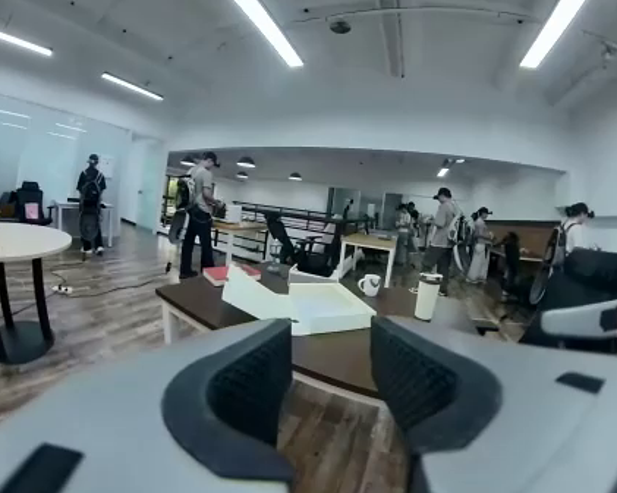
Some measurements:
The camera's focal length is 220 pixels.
the spot at pixel (x=348, y=143) camera range: 3.07 m
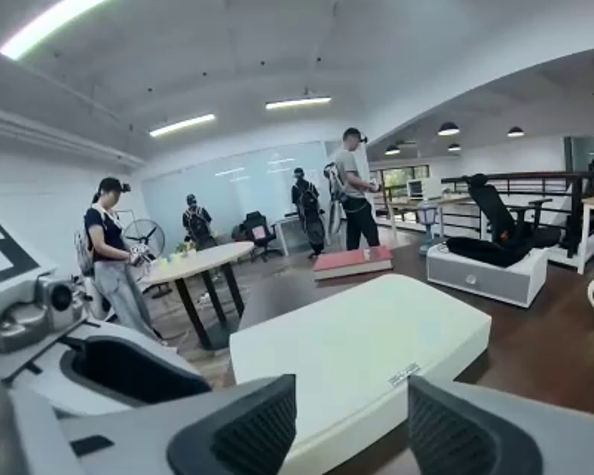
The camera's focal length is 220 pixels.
the spot at pixel (x=464, y=394) camera range: 0.05 m
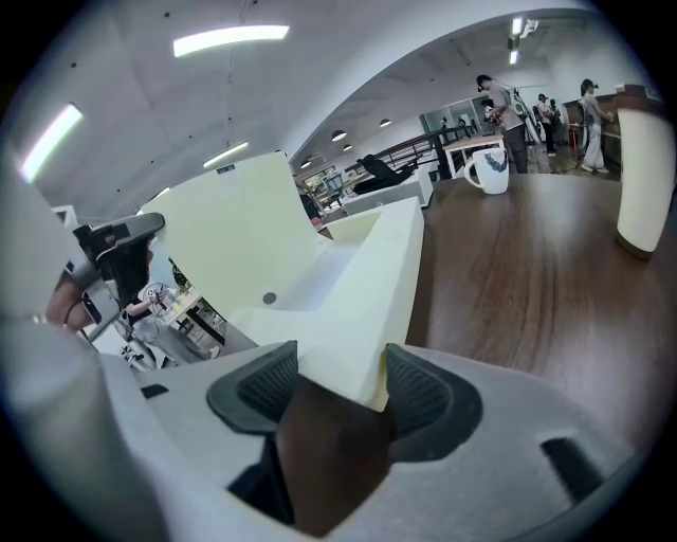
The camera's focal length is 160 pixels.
the lid @ (x=227, y=236) camera range: 0.23 m
